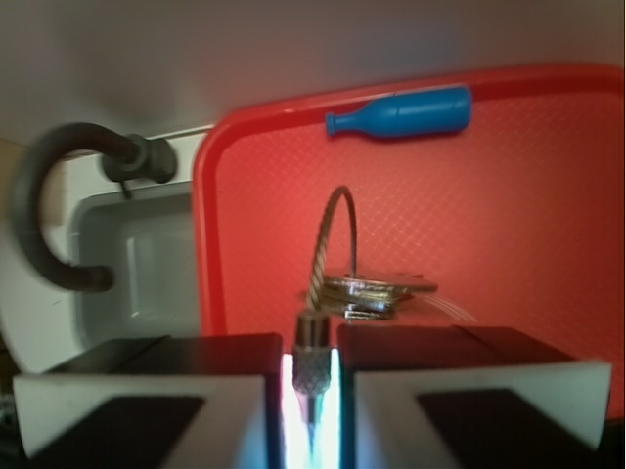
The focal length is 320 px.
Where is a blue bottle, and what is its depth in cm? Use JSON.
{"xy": [435, 111], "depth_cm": 24.7}
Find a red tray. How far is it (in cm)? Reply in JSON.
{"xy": [503, 209], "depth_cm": 25.2}
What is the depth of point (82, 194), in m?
0.385
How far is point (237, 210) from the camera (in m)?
0.301
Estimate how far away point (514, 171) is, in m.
0.252
